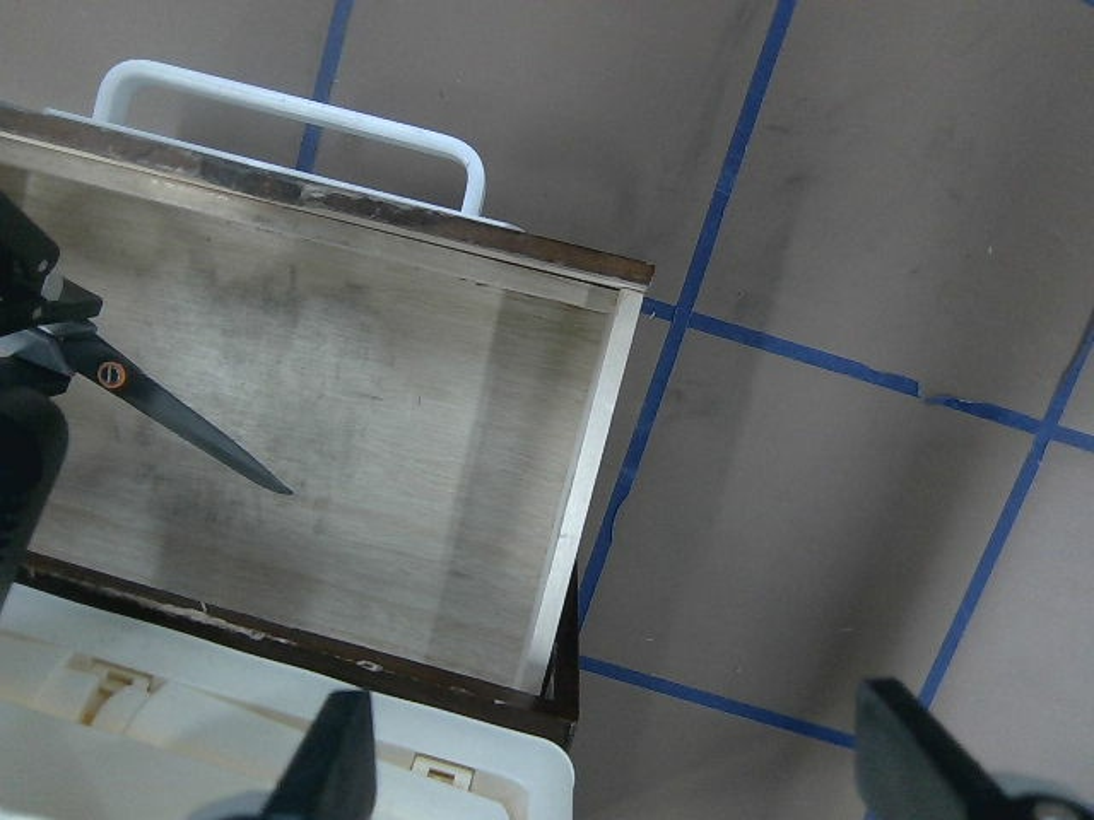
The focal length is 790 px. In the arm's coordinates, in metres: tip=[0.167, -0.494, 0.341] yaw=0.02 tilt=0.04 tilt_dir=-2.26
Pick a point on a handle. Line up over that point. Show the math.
Handle: at (130, 76)
Where the gripper would land: (593, 494)
Error right in the image ≈ -0.188 m
Error up in the image ≈ 0.178 m
Image right, in the arm's axes = (cos(yaw), sin(yaw)) = (cos(0.02), sin(0.02)) = (1.000, 0.020)
Image up, in the arm's axes = (-sin(yaw), cos(yaw)) = (-0.020, 1.000)
Move = error right × image right + error up × image up = -0.188 × (1.000, 0.020) + 0.178 × (-0.020, 1.000) = (-0.192, 0.174) m
Target = tip + move = (0.167, -0.494) + (-0.192, 0.174) = (-0.025, -0.320) m
Distance to move = √((-0.192)² + 0.174²) = 0.259 m
Already lined up (within 0.02 m)? 0.259 ≥ 0.02, so no
